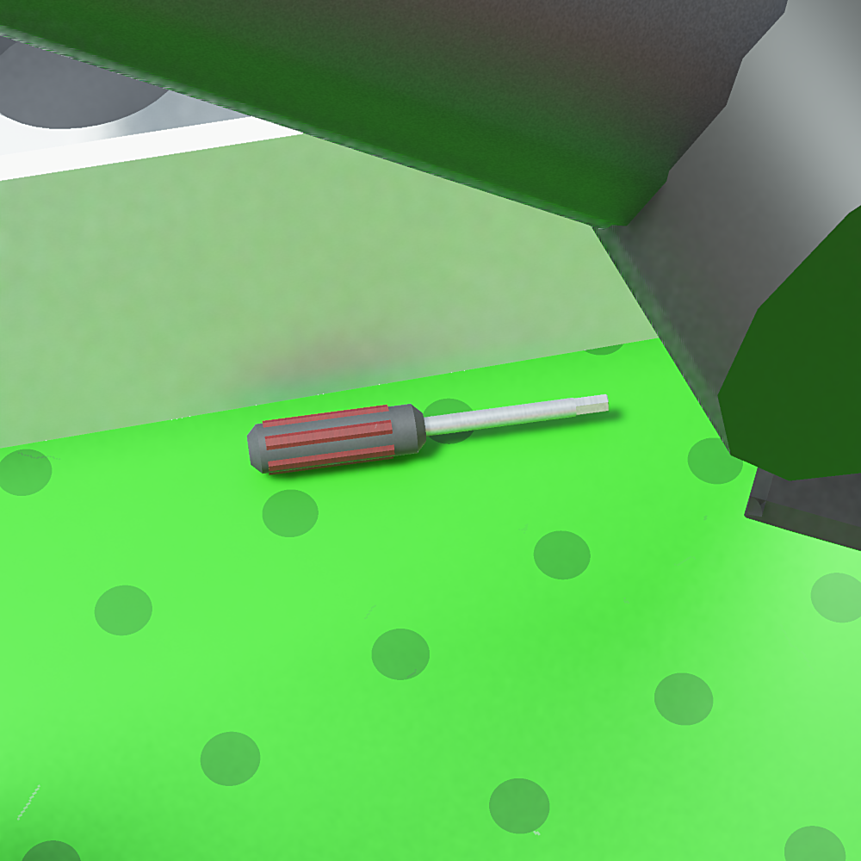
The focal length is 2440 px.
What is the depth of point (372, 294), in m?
0.695
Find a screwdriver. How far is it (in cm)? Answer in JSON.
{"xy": [384, 431], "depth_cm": 70.7}
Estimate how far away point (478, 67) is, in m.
0.312
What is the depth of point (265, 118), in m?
0.330
